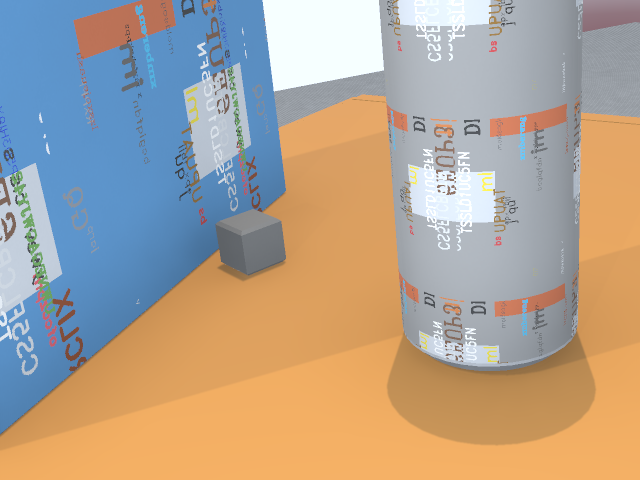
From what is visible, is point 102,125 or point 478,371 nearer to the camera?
point 478,371

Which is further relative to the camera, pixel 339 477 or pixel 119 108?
pixel 119 108

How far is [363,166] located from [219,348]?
0.18 metres

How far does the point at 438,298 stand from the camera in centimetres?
24.3

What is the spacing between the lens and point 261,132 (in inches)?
15.10

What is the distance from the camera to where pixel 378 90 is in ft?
15.43

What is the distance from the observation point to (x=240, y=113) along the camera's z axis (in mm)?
364

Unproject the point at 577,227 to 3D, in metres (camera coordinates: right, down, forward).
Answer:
(0.072, -0.004, 0.244)

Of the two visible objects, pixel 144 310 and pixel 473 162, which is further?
pixel 144 310

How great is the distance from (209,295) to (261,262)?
0.03 meters

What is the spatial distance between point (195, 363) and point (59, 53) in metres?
0.10

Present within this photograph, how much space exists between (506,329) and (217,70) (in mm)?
167

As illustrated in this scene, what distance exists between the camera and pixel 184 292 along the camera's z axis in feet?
1.05

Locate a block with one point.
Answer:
(250,241)

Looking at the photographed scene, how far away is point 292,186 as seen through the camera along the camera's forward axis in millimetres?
418

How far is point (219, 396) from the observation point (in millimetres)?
252

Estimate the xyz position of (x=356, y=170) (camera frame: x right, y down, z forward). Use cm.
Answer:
(1.8, -3.5, 43.1)

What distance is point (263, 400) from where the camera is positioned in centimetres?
24.8
